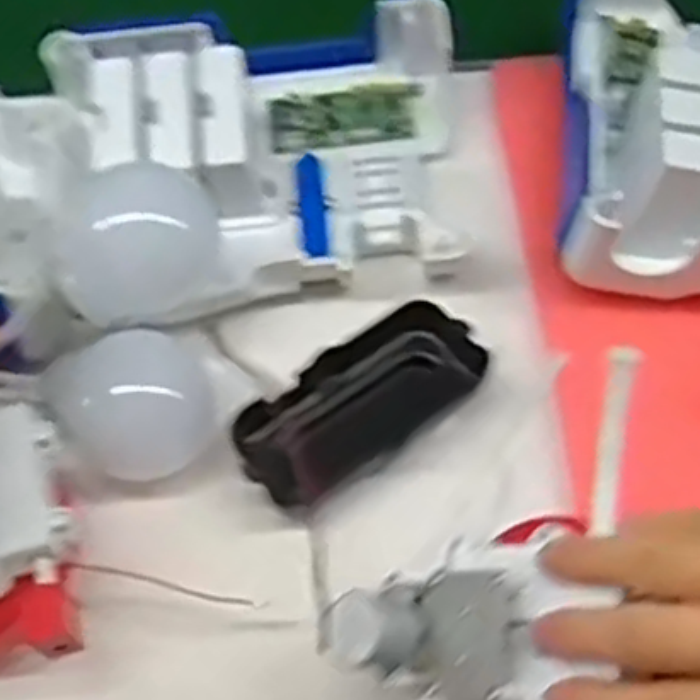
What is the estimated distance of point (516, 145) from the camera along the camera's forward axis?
53.5 cm

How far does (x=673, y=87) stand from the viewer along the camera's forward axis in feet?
1.472

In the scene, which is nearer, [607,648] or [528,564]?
[607,648]

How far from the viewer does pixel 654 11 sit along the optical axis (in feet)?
1.787

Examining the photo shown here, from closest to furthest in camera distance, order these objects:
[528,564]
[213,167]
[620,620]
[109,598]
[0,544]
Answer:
[620,620] < [528,564] < [0,544] < [109,598] < [213,167]

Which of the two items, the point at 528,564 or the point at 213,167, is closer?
the point at 528,564

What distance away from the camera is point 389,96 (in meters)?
0.541

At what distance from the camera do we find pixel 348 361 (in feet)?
1.514

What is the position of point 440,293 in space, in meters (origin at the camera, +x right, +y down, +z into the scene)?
(0.041, -0.025, 0.490)

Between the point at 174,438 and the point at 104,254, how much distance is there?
0.078m

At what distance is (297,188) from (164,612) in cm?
20.9

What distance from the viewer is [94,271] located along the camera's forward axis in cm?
42.8

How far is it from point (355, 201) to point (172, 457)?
5.99 inches

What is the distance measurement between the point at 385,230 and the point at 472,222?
43 mm

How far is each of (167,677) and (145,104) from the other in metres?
0.245

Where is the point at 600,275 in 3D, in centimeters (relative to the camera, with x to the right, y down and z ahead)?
(10.5, -3.1, 44.6)

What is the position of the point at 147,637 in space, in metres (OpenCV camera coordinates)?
(-0.080, 0.113, 0.415)

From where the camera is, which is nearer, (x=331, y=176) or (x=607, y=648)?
(x=607, y=648)

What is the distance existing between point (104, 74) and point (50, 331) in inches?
4.65

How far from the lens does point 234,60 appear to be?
492 millimetres

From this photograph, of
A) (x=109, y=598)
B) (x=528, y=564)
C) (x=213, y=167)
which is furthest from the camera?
(x=213, y=167)

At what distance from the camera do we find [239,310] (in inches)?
19.45

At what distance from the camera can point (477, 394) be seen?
45.6 cm
